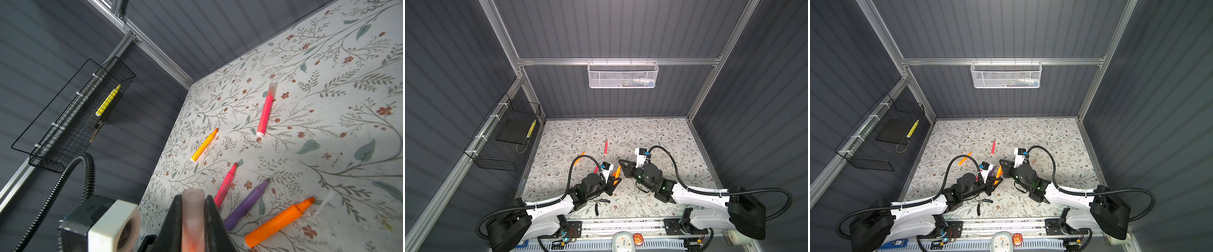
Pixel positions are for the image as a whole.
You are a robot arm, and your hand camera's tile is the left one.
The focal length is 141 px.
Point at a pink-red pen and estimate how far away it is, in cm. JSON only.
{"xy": [227, 185], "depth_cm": 30.2}
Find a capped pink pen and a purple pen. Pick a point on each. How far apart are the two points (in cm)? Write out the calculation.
Capped pink pen: at (265, 111), depth ≈ 31.6 cm
Purple pen: at (248, 205), depth ≈ 25.0 cm
Difference in the image plane ≈ 17.3 cm
Depth difference = 31.6 - 25.0 = 6.6 cm
Total distance = sqrt(difference in the image plane^2 + depth difference^2) = sqrt(17.3^2 + 6.6^2) = 18.5 cm
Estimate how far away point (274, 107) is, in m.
0.321
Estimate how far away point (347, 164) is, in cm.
19.0
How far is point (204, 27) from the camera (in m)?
0.556
